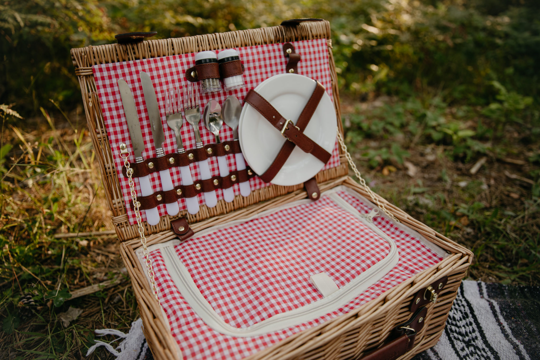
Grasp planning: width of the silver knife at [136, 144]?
0.7 in.

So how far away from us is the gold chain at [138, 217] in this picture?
20.6 in.

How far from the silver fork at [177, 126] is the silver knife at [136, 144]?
2.5 in.

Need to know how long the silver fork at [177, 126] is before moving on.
7.2 in.

